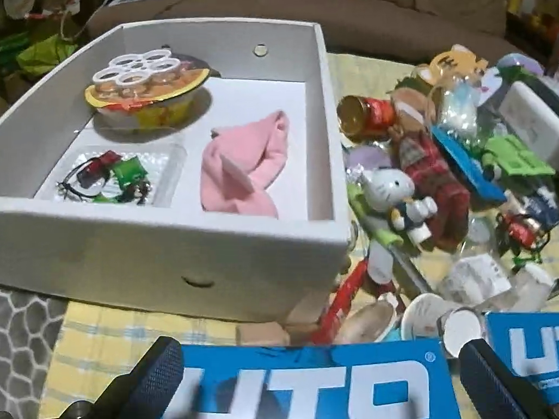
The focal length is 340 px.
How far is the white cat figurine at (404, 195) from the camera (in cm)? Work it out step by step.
Actual size ≈ 3.5 cm
Endpoints: (387, 215), (414, 185)
Apparent size = sqrt((414 - 387)^2 + (215 - 185)^2) = 40 px
Depth = focal length * actual size / apparent size = 340 * 3.5 / 40 = 29.8 cm
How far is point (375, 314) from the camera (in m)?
0.229
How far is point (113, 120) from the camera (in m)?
0.314
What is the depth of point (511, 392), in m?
0.072
